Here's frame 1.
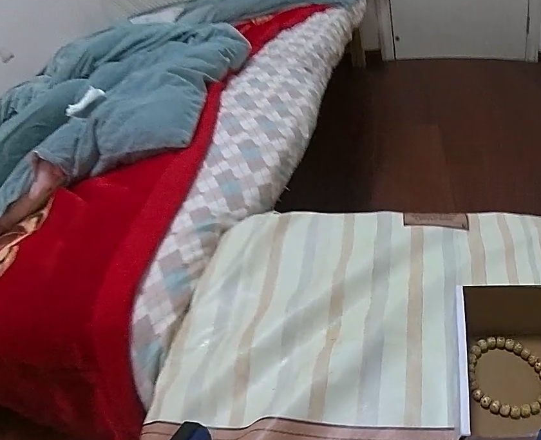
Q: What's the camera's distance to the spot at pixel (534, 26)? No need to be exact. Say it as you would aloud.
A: one hundred seventy-five centimetres
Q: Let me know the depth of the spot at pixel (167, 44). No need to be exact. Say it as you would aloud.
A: ninety-five centimetres
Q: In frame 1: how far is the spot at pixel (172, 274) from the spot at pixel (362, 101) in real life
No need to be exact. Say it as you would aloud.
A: one hundred fifty-six centimetres
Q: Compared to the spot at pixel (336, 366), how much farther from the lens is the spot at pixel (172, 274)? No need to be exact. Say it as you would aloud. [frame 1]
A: thirteen centimetres
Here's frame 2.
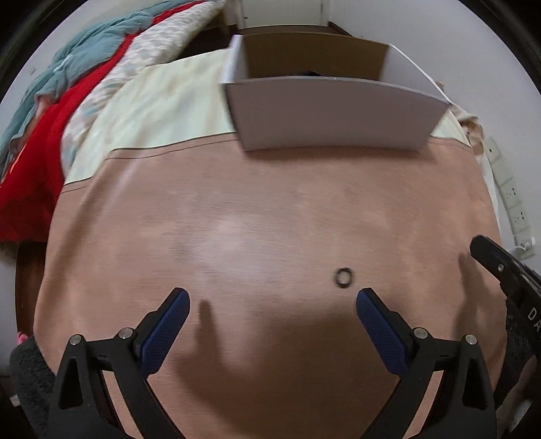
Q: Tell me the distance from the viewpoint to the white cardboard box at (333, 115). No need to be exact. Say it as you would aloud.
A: thirteen centimetres
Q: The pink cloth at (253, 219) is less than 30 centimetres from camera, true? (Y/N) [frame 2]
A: Y
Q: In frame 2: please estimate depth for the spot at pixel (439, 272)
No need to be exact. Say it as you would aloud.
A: twelve centimetres
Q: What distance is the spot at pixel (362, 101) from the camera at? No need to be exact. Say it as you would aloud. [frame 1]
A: one hundred seventy-eight centimetres
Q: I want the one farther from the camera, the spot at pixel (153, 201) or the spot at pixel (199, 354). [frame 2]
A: the spot at pixel (153, 201)
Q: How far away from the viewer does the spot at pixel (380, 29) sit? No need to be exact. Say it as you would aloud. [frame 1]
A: two hundred eight centimetres
